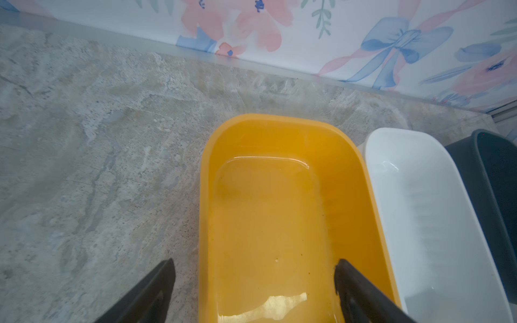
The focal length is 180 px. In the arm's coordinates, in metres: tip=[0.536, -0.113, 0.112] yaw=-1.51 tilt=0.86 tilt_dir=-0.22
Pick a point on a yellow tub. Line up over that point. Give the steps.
Yellow tub: at (288, 209)
Where the gripper would land: (224, 254)
Error right in the picture ≈ 0.073 m
Error up in the picture ≈ 0.043 m
Picture right, in the arm's axes = (cos(yaw), sin(yaw)) = (cos(-1.51), sin(-1.51)) = (0.061, -0.998)
Picture up, in the arm's axes = (-sin(yaw), cos(yaw)) = (0.998, 0.061)
Move = error right × picture right + error up × picture up = 0.073 × (0.061, -0.998) + 0.043 × (0.998, 0.061) = (0.047, -0.070) m
Target = tip + move = (0.536, -0.113) + (0.047, -0.070) = (0.583, -0.183) m
Distance to move = √(0.047² + (-0.070)²) = 0.084 m
Lined up to begin with (within 0.02 m)? 0.084 ≥ 0.02, so no
